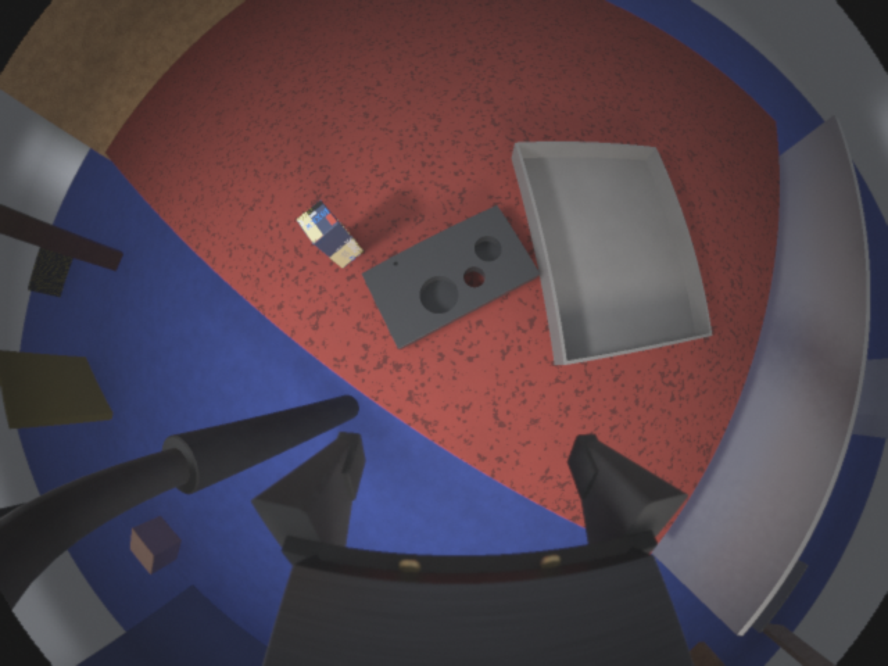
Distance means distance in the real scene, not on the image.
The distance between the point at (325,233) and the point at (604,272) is 30 centimeters.
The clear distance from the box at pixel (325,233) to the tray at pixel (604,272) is 19 centimeters.
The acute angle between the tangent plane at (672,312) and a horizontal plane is 0°.
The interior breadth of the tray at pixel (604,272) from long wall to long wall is 20 centimeters.
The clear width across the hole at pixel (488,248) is 3 centimeters.
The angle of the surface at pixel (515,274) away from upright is 90°.
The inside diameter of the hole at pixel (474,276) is 2 centimeters.
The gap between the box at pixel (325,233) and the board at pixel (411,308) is 3 centimeters.
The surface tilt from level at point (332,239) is 89°.
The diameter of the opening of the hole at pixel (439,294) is 4 centimeters.
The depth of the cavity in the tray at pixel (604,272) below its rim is 3 centimeters.
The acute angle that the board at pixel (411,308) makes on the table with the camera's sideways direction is 28°.
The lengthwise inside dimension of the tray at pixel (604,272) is 25 centimeters.
